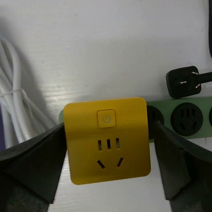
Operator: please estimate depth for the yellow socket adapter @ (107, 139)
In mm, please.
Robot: 123
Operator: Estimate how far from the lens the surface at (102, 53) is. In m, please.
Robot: 0.208
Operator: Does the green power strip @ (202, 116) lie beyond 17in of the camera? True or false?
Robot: false
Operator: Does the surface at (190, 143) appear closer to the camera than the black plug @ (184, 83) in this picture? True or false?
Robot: true
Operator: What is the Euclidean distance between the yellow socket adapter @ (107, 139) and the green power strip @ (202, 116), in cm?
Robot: 12.1
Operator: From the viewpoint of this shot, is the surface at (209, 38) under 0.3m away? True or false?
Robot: true
